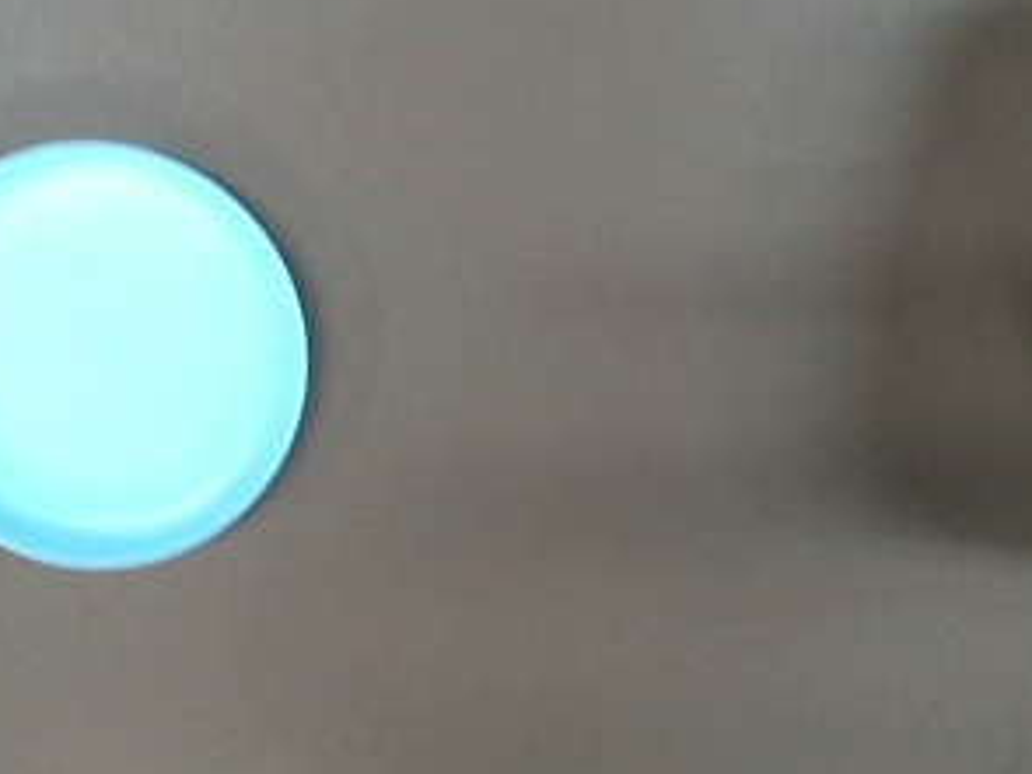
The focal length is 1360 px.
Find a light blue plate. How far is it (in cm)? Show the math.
Position in the image: (89, 334)
Opposite edges: (92, 141), (92, 569)
Size in pixels = 569 - 141 = 428 px
Actual size ~ 18.8 cm
Distance from the camera = focal length * actual size / size in pixels = 1360 * 18.8 / 428 = 59.7 cm
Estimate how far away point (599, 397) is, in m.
0.61
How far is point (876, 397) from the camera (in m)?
0.61
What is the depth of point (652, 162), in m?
0.59
